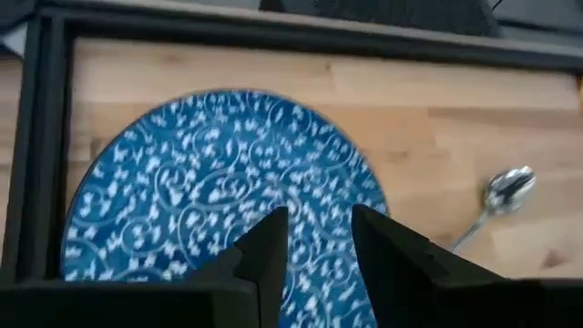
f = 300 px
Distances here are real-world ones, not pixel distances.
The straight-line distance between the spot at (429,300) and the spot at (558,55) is 49.1 centimeters.
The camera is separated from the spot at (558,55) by 38.5 centimeters.
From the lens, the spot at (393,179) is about 27.4 centimeters away.
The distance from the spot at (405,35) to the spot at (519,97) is 17.5 centimeters.
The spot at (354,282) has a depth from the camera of 22.6 centimeters.
